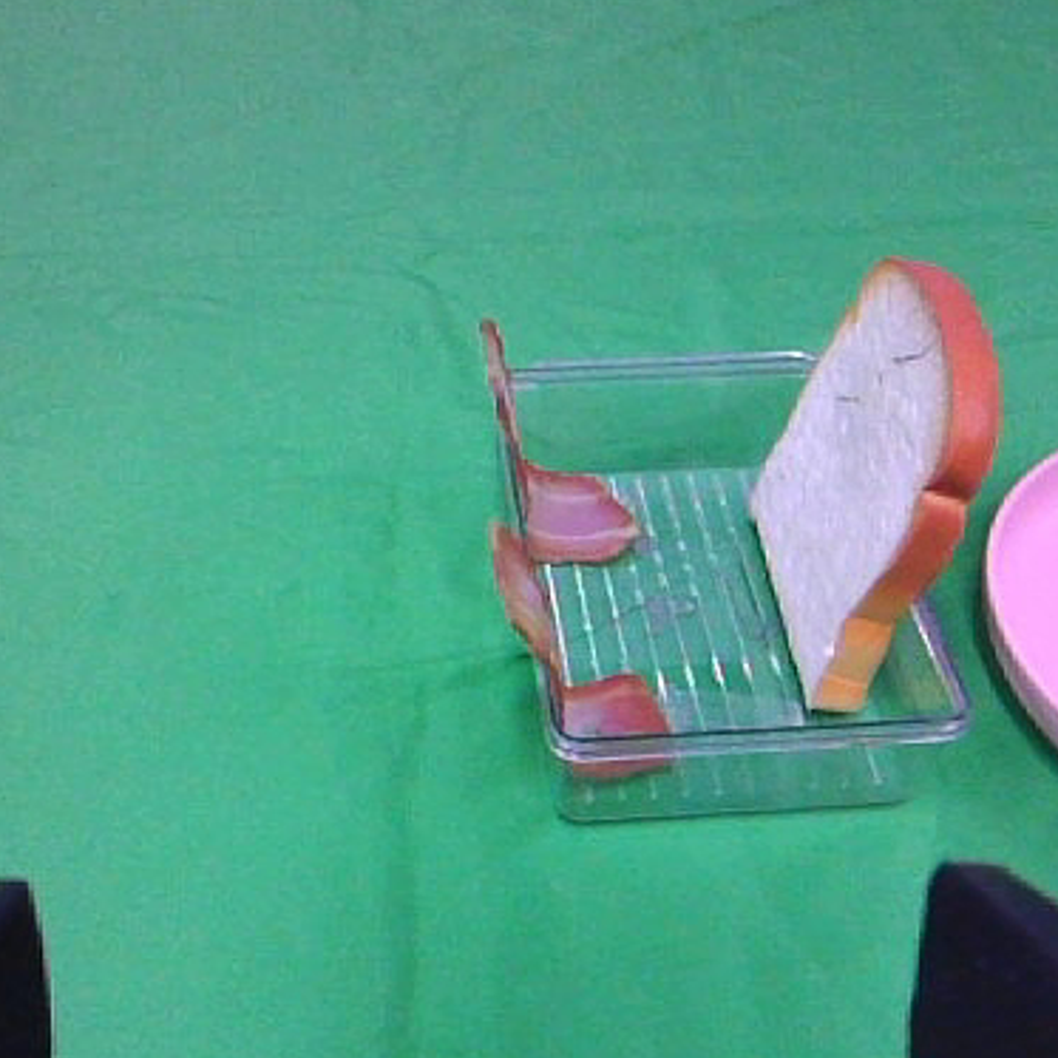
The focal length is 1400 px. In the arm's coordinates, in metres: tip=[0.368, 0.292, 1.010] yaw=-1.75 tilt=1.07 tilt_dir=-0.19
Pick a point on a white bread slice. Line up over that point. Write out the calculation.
White bread slice: pixel (875, 466)
Where the gripper would land: below the picture
Error right in the picture ≈ 0.139 m
Error up in the picture ≈ 0.277 m
Picture right, in the arm's axes = (cos(yaw), sin(yaw)) = (cos(-1.75), sin(-1.75)) = (-0.178, -0.984)
Picture up, in the arm's axes = (-sin(yaw), cos(yaw)) = (0.984, -0.178)
Move = error right × picture right + error up × picture up = 0.139 × (-0.178, -0.984) + 0.277 × (0.984, -0.178) = (0.248, -0.186) m
Target = tip + move = (0.368, 0.292) + (0.248, -0.186) = (0.616, 0.106) m
Length of the move = √(0.248² + (-0.186)²) = 0.310 m
Lined up to begin with (within 0.02 m)? 0.310 ≥ 0.02, so no
